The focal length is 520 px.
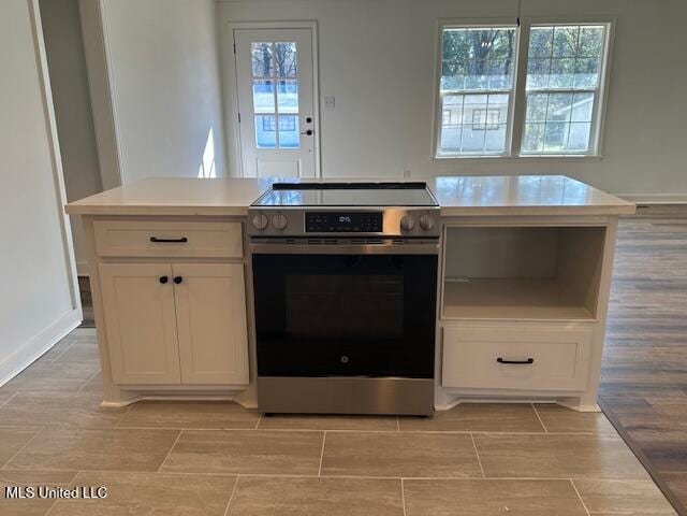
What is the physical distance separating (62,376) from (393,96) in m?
4.89

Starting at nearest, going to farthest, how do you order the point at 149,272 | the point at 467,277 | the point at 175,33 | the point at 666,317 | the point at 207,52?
the point at 149,272, the point at 467,277, the point at 666,317, the point at 175,33, the point at 207,52

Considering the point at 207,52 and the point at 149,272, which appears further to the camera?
the point at 207,52

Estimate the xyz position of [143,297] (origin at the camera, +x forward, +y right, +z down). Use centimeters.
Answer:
(207, -79, 15)

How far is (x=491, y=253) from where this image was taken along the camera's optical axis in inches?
96.0

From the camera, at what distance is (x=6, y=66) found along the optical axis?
8.01ft

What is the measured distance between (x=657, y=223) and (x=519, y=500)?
4.95 meters

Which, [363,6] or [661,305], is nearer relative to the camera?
[661,305]

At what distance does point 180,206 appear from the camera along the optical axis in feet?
6.38

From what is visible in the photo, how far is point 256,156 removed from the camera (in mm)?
6426

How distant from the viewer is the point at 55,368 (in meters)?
2.54

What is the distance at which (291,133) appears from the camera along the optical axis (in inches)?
250

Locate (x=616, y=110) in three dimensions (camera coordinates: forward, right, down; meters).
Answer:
(6.21, 3.24, -1.75)

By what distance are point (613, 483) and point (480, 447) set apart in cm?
43

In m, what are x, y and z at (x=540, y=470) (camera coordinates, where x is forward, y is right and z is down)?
(1.79, 0.67, 0.72)

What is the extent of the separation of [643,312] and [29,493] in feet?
10.7

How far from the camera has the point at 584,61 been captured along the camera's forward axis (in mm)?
6172

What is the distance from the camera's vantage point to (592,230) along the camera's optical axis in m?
2.06

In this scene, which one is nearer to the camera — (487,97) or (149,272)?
(149,272)

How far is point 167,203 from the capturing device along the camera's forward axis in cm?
197

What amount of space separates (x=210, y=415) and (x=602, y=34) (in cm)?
620

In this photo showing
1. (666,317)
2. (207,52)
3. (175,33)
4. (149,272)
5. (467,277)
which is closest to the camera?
(149,272)

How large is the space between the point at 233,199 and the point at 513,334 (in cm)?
123
